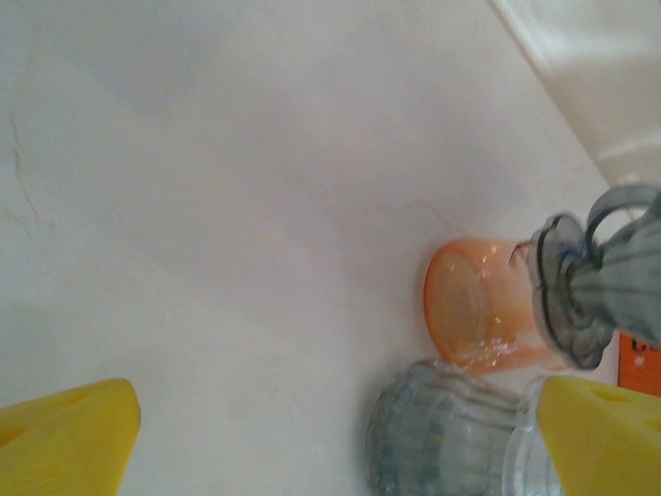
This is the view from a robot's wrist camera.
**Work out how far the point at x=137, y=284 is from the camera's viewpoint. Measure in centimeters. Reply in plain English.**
Depth: 18.3 cm.

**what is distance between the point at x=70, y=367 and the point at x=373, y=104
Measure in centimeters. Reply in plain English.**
I'd say 24.9 cm.

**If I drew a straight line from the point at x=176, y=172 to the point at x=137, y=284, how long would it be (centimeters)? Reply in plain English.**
About 5.9 cm, straight-line.

